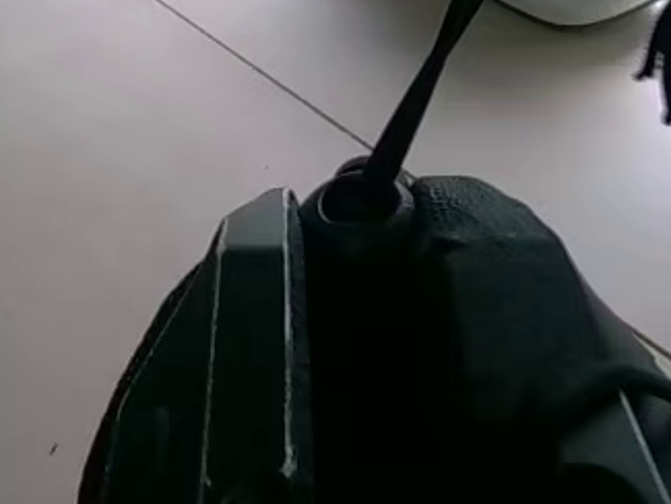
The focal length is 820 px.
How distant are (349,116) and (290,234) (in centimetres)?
30.9

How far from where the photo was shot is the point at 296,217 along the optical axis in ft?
0.285

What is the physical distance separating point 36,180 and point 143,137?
53 mm

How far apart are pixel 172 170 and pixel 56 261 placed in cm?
6.9

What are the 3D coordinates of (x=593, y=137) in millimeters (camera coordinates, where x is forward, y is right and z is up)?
(379, 118, 53)

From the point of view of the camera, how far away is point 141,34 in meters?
0.448

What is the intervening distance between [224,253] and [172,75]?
1.157 feet

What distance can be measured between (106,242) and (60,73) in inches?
5.56

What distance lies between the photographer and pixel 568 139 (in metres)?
0.378

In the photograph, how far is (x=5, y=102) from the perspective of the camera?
39.1 cm

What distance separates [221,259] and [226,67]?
1.169ft

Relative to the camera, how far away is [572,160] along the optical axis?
365 mm

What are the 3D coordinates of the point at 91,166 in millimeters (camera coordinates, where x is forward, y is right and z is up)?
(354, -108, 38)

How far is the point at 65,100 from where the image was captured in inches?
15.50

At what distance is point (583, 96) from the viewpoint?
0.405 metres

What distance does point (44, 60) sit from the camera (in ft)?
1.390

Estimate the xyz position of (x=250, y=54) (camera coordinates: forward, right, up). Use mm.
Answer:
(428, -45, 105)

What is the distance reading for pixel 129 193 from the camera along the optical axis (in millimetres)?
342
